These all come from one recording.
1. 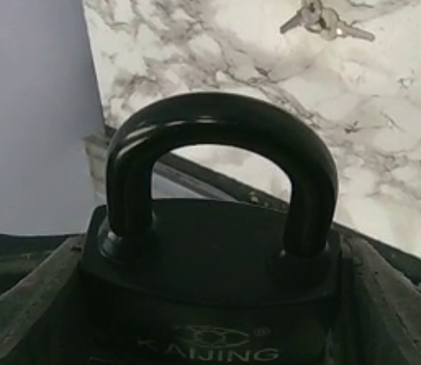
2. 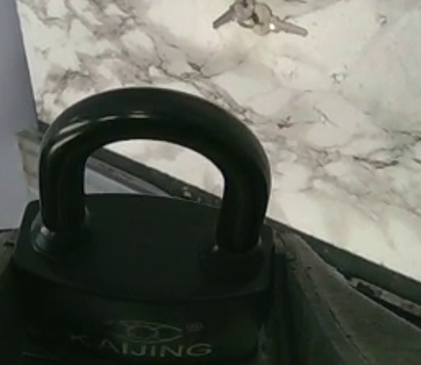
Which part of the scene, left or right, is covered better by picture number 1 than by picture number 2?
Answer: left
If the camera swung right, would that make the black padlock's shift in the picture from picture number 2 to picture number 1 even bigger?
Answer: no
